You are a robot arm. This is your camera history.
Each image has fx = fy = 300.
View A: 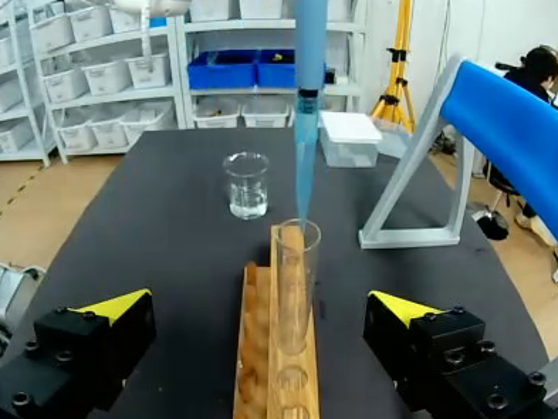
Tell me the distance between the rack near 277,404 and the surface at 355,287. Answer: Just about 0.21 m.
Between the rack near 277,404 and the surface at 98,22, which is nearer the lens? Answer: The rack near 277,404 is closest.
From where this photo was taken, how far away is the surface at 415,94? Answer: 2.23 m or so.
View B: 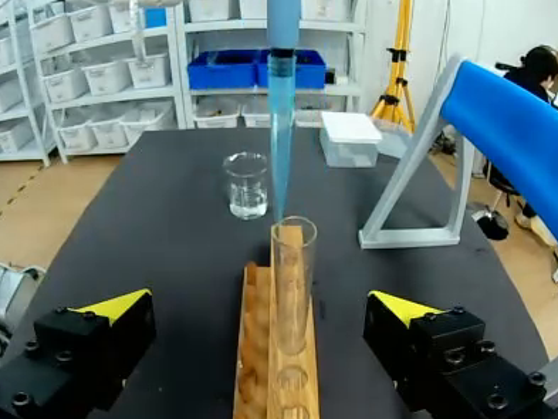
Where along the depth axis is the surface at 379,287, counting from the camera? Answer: It's 0.36 m away.
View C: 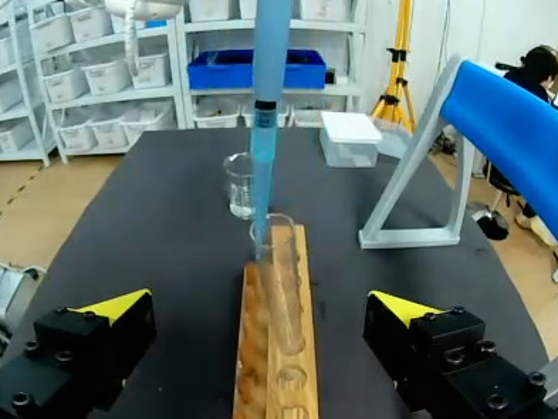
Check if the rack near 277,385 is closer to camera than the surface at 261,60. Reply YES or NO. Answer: NO.
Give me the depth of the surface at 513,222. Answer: Roughly 1.58 m from the viewpoint.
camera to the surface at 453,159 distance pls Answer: 2.20 m from the camera.
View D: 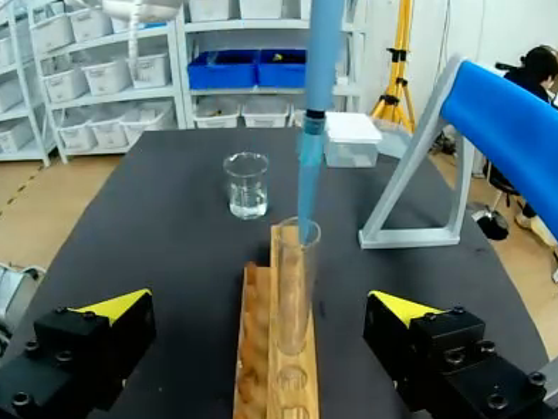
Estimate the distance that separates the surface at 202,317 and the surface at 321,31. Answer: It's about 0.31 m.
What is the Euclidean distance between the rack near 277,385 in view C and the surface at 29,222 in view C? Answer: 2.10 m or so.
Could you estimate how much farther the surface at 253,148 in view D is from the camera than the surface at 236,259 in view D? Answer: The surface at 253,148 in view D sits 0.24 m further back.
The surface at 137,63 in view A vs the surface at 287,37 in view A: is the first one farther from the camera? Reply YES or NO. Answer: NO.
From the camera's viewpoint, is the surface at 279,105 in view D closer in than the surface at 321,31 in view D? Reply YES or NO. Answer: NO.
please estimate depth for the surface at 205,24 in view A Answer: The camera is 1.49 m from the surface at 205,24 in view A.
